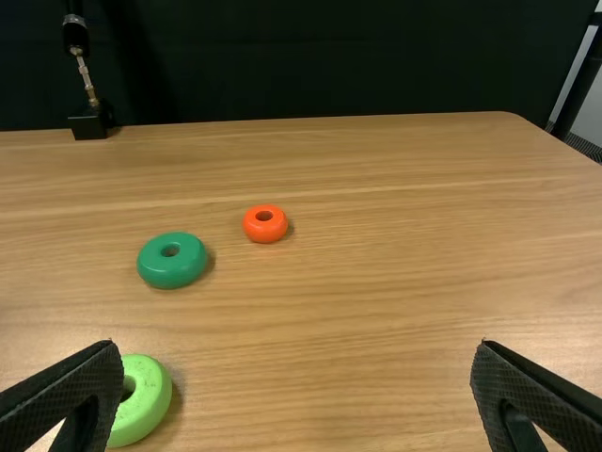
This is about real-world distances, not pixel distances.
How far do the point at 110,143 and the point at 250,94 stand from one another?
282 millimetres

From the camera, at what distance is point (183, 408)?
225 millimetres

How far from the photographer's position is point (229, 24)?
625 mm

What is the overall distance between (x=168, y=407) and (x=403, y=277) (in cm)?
20.7

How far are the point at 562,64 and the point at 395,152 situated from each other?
487 millimetres

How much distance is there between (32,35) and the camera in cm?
60.6

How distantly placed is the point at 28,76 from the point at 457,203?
736 millimetres

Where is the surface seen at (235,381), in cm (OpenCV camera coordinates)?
(-3.9, 10.2, 24.0)

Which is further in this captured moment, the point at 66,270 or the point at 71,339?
the point at 66,270

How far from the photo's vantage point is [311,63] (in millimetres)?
674

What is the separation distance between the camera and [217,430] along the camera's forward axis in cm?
21.5

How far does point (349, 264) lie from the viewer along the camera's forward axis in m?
0.330

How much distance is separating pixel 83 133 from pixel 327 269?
1.431ft

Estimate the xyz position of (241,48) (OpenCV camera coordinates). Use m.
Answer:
(-0.096, -0.320, 0.649)

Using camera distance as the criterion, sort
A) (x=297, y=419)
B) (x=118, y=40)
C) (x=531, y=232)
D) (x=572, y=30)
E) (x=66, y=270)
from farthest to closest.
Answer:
1. (x=572, y=30)
2. (x=118, y=40)
3. (x=531, y=232)
4. (x=66, y=270)
5. (x=297, y=419)

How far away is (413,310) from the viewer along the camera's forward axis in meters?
0.288

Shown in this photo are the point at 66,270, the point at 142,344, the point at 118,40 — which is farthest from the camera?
the point at 118,40

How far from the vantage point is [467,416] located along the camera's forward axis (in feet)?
0.729

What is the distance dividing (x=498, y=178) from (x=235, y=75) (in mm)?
479

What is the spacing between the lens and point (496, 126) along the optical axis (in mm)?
583

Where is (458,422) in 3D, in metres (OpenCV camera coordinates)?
(0.099, 0.118, 0.219)

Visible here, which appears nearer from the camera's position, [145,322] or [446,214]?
[145,322]

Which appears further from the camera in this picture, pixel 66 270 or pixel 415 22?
pixel 415 22
